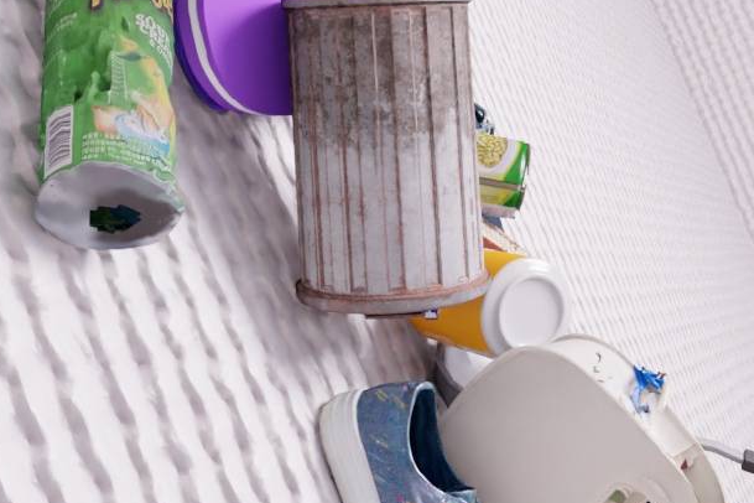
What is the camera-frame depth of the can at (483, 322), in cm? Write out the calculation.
Opposite edges: (410, 319), (569, 319)
Physical span parallel to the image plane ≈ 12.1 cm
Span in pixels = 569 - 410 = 159 px
Focal length ≈ 1140 px
Depth = focal length · physical span / span in pixels = 1140 · 12.1 / 159 = 86.8 cm
